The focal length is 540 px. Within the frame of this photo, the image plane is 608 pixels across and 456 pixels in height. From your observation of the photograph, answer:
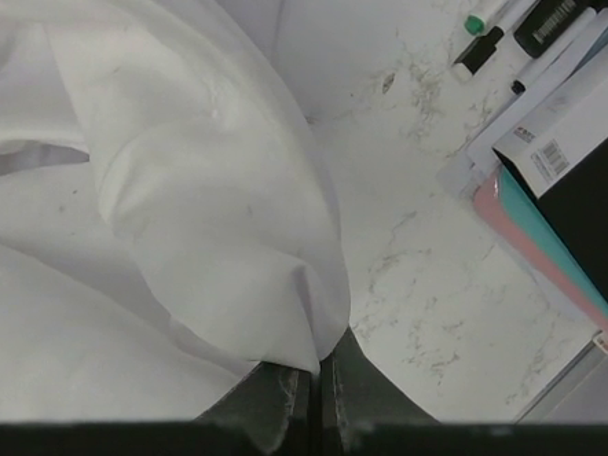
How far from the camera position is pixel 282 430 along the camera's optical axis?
0.232ft

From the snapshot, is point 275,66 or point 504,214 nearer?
point 275,66

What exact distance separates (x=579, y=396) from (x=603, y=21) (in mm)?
310

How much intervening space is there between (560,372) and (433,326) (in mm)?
130

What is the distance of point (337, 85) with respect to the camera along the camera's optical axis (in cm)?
34.7

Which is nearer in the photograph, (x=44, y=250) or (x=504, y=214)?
(x=44, y=250)

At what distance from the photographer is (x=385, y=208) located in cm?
37.4

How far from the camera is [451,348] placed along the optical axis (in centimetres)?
41.4

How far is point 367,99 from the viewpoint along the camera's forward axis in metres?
0.35

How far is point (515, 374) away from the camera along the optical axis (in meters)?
0.43

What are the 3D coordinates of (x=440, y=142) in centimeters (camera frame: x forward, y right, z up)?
(36.8, 9.4, 5.9)

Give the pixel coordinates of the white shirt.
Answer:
(218, 209)

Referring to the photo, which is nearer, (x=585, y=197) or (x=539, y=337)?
(x=585, y=197)

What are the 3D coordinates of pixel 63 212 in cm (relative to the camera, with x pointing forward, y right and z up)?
(24.8, -10.9, 0.7)

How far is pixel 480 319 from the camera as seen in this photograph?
16.18 inches

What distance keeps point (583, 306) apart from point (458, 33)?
0.773ft

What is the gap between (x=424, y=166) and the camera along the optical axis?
0.37 m

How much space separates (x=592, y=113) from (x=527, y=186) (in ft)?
0.20
